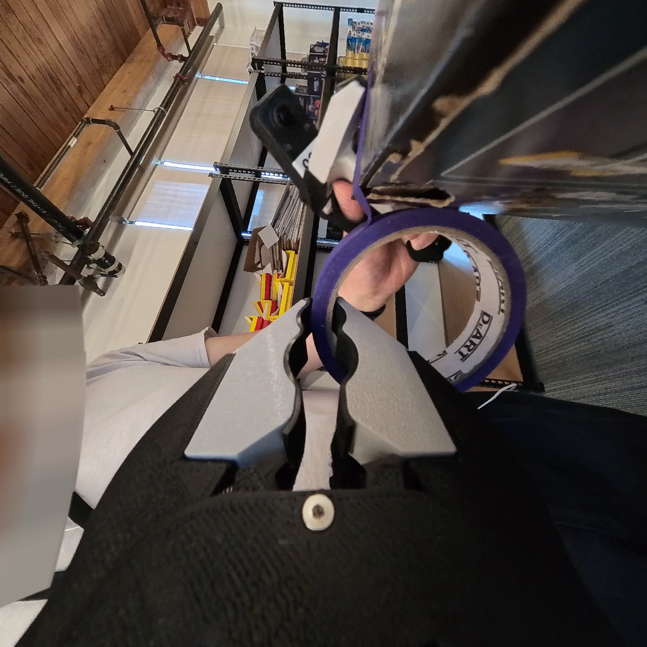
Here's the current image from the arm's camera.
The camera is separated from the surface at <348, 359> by 0.10 m.
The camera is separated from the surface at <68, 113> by 2.46 m.
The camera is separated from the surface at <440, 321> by 2.07 m.
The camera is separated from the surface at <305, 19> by 3.46 m.
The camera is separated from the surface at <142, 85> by 2.88 m.
